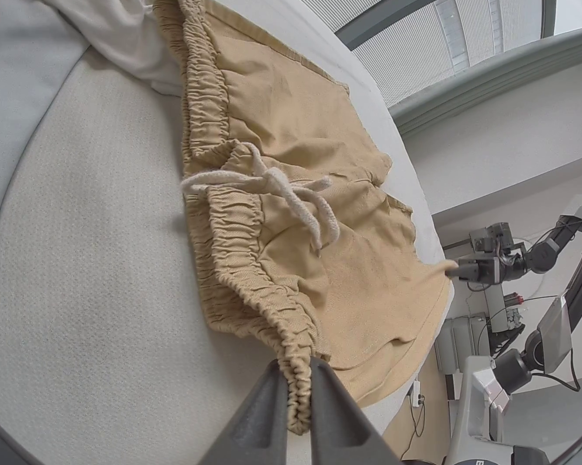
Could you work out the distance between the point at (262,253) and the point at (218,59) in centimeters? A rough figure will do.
about 14 centimeters
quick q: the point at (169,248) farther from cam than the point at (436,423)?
no
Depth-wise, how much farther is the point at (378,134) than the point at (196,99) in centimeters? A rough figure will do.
about 48 centimeters
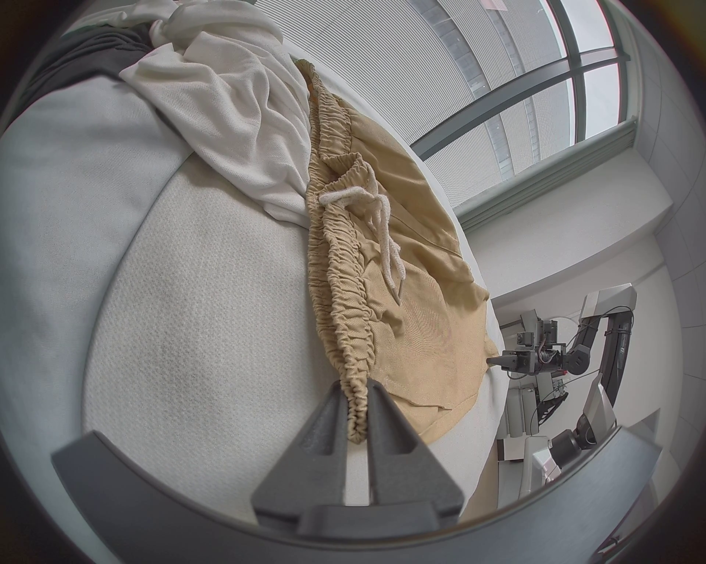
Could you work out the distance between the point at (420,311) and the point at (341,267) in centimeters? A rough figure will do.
about 12 centimeters
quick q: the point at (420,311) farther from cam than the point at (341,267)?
yes
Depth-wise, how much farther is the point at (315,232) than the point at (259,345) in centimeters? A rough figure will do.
about 3 centimeters
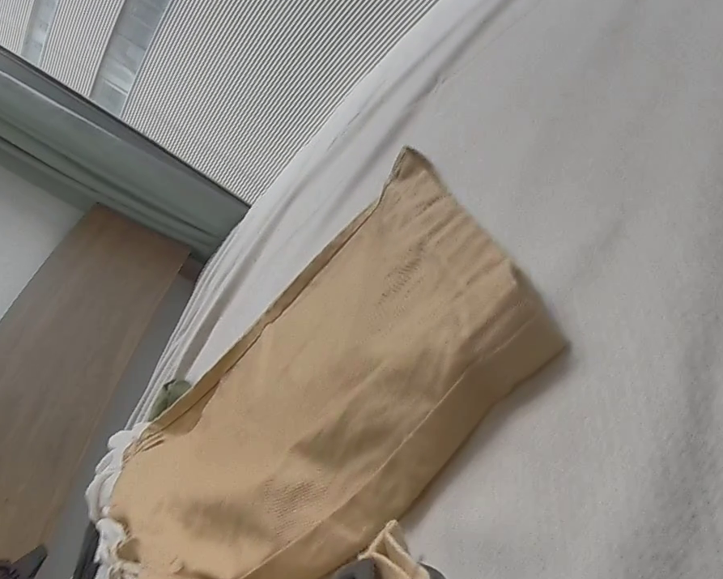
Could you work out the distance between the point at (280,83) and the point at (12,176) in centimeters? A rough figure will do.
about 100 centimeters
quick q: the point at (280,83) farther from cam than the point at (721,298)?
yes
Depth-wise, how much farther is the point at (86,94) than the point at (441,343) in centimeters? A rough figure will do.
about 110 centimeters
